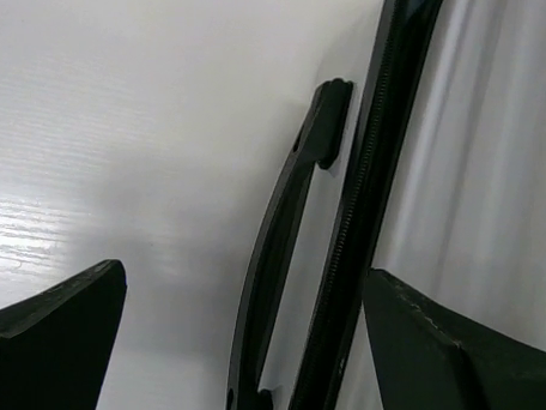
The actual distance between the white shell @ (525, 170) and pixel (340, 56) is close to 237 mm.
Going straight from pixel (545, 86) to pixel (143, 357) covers 252 mm.
The distance from the camera to the white shell @ (525, 170) comes out to 121 mm.
The camera depth at pixel (143, 357) is 282 mm.
Ranking pixel (25, 98) and pixel (437, 327) by depth, the farther comes out as pixel (25, 98).
Seen from the camera, pixel (193, 11) lies at a depth of 308 mm.
Of pixel (186, 290) and pixel (340, 56), the one farther from the camera is pixel (340, 56).
